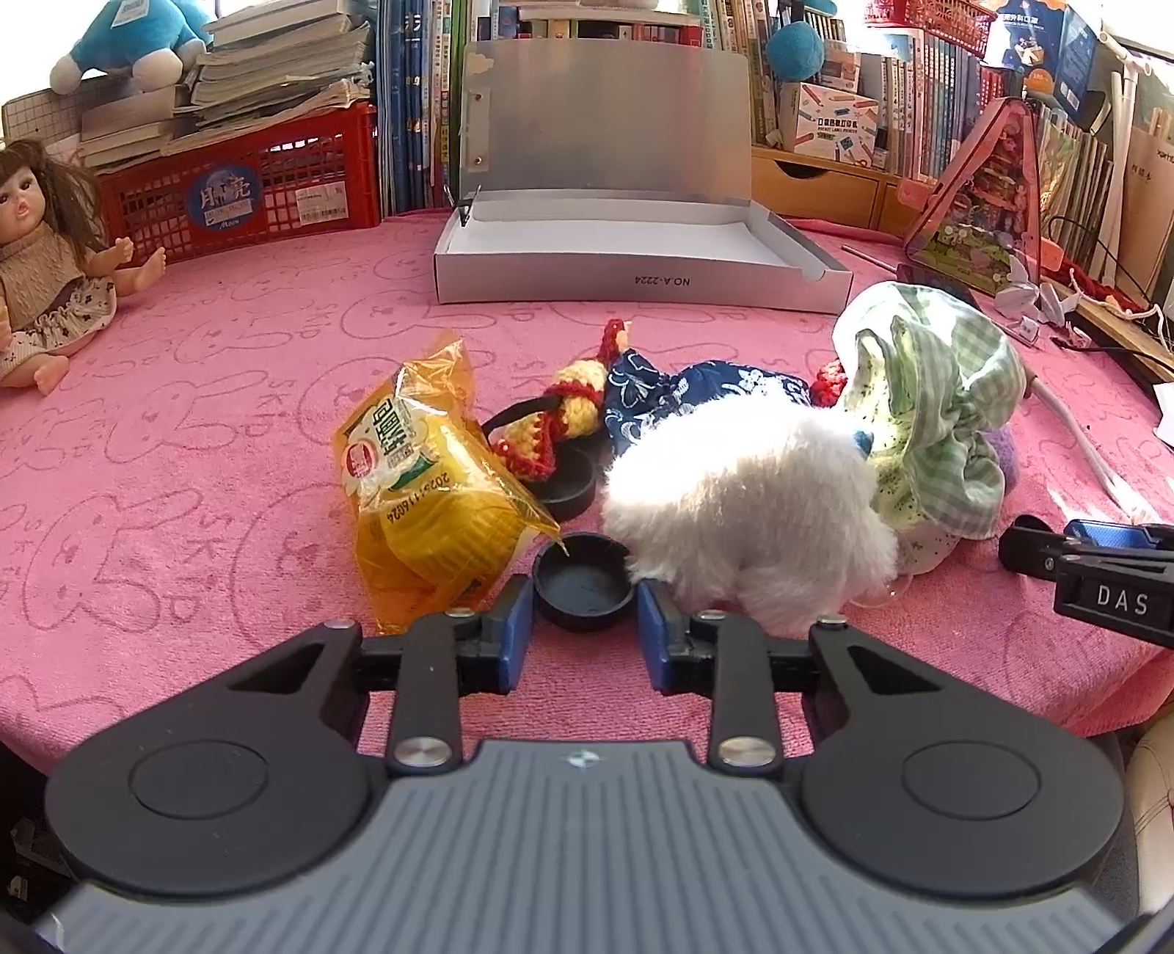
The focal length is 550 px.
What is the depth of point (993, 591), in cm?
17.8
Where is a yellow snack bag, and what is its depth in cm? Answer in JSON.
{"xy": [426, 492], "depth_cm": 14.0}
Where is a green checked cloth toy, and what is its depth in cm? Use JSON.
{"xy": [940, 412], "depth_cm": 15.9}
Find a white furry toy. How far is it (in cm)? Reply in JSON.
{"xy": [749, 507], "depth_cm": 15.4}
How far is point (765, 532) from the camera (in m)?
0.154
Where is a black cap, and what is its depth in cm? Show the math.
Pixel: (584, 582)
Edge pixels: (569, 535), (595, 631)
Size in the image = √((595 − 569)² + (631 − 535)²) = 99 px
Actual size ≈ 3.3 cm
Depth = focal length × actual size / size in the image = 550 × 3.3 / 99 = 18.3 cm
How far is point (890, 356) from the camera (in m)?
0.162
